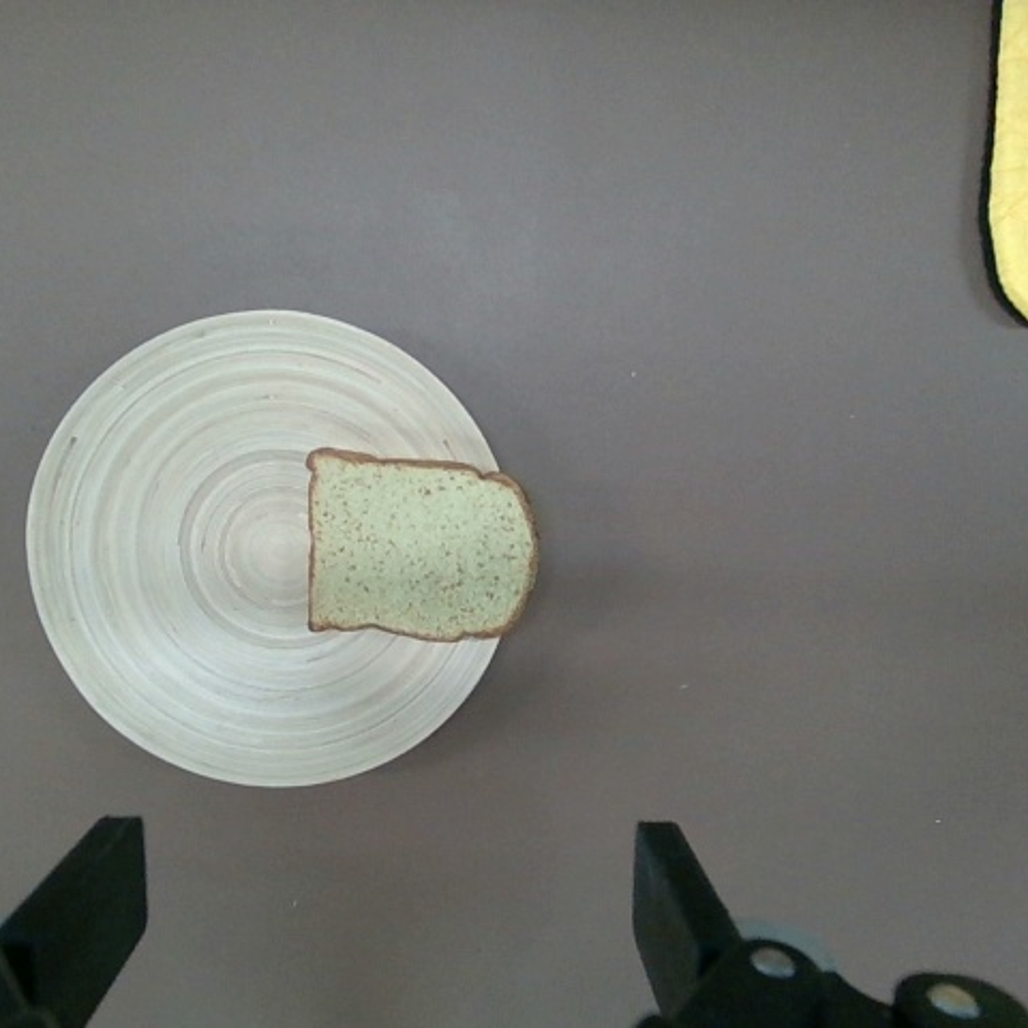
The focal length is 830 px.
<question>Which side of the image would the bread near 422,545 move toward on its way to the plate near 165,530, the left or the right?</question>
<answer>left</answer>
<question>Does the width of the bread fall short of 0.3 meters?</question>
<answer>yes</answer>
